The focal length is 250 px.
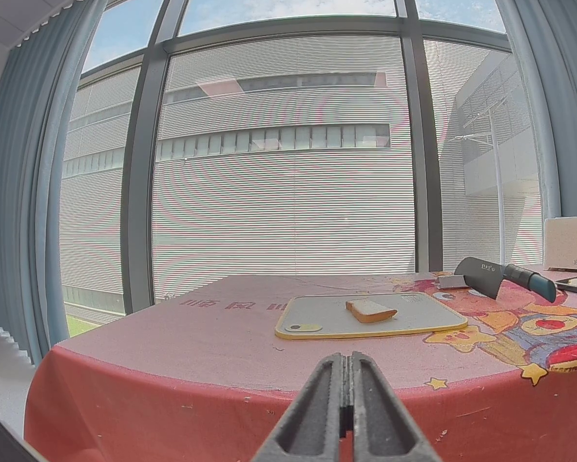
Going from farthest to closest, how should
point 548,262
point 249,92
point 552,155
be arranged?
point 249,92 → point 552,155 → point 548,262

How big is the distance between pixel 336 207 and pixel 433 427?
3.395ft

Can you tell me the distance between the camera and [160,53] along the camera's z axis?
51.08 inches

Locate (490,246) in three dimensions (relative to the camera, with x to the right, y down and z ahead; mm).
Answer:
(924, 74, 955)

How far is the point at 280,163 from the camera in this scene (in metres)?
1.20

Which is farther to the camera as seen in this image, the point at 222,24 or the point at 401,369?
the point at 222,24

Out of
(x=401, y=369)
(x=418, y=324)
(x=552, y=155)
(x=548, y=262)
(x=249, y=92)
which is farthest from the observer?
(x=249, y=92)

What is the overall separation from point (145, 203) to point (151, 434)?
1.35 m

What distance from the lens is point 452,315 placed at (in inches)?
11.98

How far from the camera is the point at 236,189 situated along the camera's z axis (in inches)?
49.19

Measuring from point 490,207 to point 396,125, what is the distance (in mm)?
596

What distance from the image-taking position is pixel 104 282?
4.630ft

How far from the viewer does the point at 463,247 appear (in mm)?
986

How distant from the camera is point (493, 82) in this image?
936mm

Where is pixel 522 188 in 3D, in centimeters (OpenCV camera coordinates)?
(111.8, -21.3, 91.0)

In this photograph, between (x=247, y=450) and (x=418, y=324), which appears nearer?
(x=247, y=450)

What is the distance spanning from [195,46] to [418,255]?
1676mm

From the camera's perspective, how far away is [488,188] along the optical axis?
37.70 inches

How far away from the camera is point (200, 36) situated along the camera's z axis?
1.25m

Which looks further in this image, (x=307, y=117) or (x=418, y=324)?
(x=307, y=117)

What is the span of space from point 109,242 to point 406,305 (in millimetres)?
1613

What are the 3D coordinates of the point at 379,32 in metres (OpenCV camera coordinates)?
(0.434, -1.050, 1.076)

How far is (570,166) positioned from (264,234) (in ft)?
4.75
